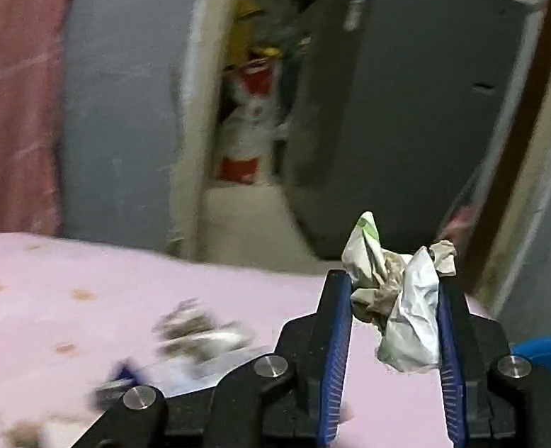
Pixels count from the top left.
Operator: Measure the straight-line distance from the pink table @ [32, 296] to the spot at pixel [548, 278]. Answer in cm.
Robot: 104.6
Operator: Tell me how far into the scene the pink table @ [32, 296] sits, measured from the camera. Answer in cm.
Robot: 26.0
Operator: Judge whether the spot at pixel [413, 442] lies more than 10 cm away from the camera. (yes/no)
Robot: yes
Operator: What's the depth to the spot at pixel [110, 259], in cm?
Robot: 32.2
